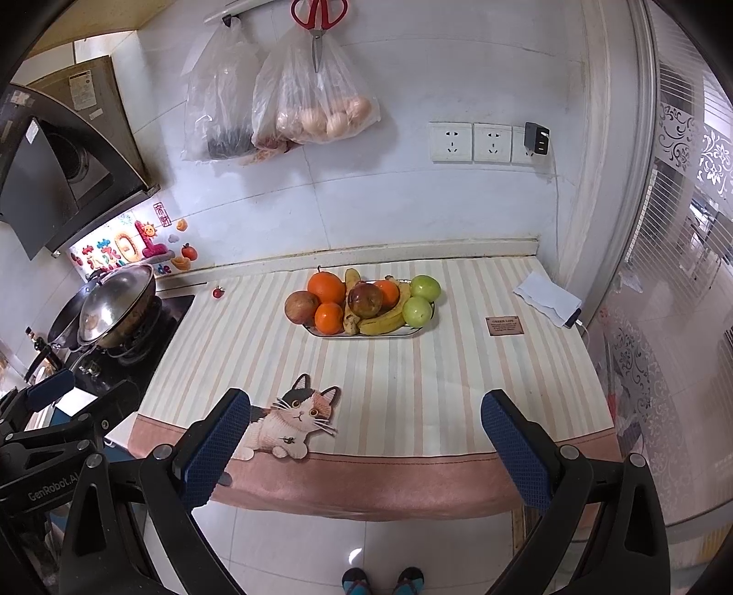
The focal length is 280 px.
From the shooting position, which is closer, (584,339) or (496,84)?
(496,84)

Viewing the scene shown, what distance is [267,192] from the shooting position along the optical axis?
598 mm

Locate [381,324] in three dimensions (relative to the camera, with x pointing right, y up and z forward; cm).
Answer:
(3.1, -2.5, 52.2)

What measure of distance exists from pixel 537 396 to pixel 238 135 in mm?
697

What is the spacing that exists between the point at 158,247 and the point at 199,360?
44.8 cm

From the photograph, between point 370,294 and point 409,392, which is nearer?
point 409,392

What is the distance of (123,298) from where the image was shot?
21.11 inches

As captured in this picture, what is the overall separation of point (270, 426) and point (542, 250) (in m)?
0.76

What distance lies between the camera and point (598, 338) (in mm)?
562

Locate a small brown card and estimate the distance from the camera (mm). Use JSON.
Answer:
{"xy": [504, 326], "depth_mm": 519}

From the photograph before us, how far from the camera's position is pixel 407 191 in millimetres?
588

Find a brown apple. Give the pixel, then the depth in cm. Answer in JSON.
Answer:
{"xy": [300, 306], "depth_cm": 52.6}

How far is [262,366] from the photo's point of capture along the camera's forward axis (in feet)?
1.77

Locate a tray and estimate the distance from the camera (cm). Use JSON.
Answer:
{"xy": [366, 335], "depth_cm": 53.3}

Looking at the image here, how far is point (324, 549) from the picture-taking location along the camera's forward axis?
814mm

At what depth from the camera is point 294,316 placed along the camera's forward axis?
52.8 centimetres

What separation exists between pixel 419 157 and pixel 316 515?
2.311 ft

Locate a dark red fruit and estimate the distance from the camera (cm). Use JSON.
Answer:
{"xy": [365, 300], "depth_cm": 50.5}

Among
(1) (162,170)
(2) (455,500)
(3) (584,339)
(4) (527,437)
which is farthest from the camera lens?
(3) (584,339)

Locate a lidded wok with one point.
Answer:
(112, 311)

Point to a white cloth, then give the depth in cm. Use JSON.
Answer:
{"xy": [547, 298], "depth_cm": 52.5}

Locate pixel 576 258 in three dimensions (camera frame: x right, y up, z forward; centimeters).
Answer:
(48.2, 11.9, 50.5)

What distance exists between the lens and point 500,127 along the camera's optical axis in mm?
445
